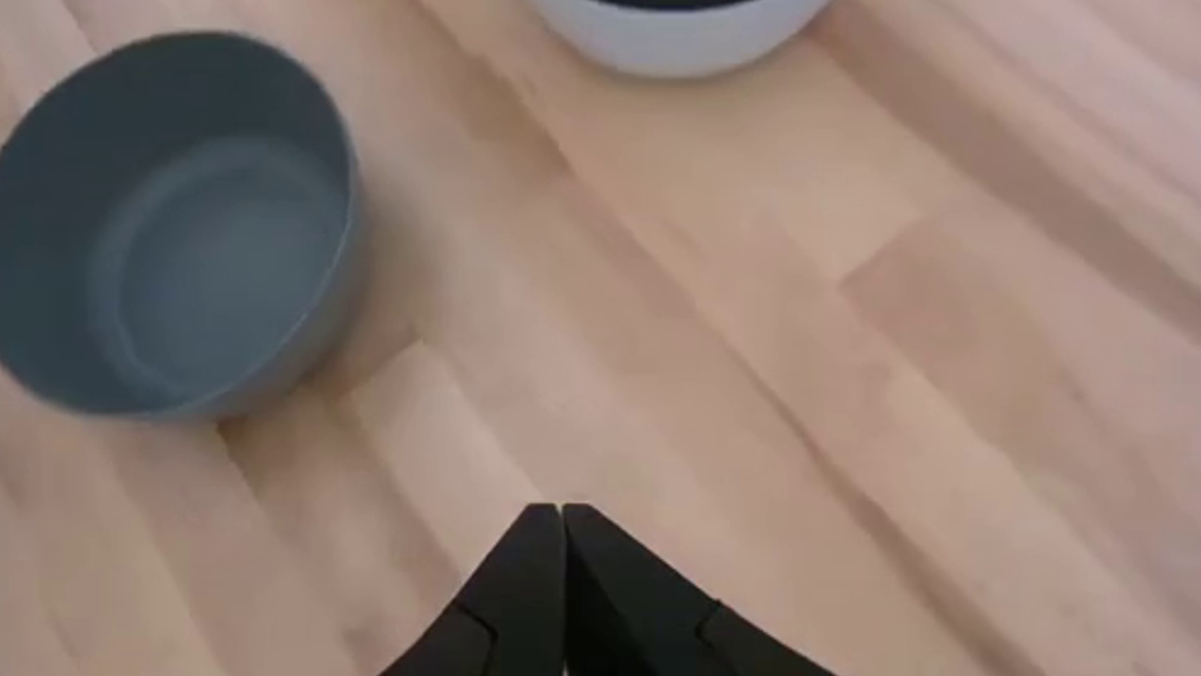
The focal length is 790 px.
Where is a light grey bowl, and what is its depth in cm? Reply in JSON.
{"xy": [168, 251], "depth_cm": 35.4}
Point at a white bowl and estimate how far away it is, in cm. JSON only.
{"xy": [650, 42], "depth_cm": 30.2}
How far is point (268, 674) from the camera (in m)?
0.298
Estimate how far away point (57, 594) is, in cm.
32.3
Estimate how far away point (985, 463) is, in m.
0.275
